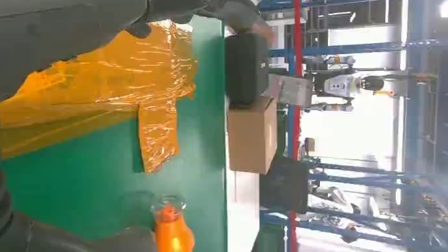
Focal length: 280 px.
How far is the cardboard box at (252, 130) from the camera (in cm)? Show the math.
Real size ≈ 21.4 cm
Opposite edges: (252, 105), (253, 172)
Apparent size = √((253 - 252)² + (172 - 105)²) = 67 px
Depth = focal length × real size / apparent size = 280 × 21.4 / 67 = 89.4 cm
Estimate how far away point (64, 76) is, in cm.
31.5
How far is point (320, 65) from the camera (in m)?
3.104
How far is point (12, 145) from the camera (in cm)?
26.5
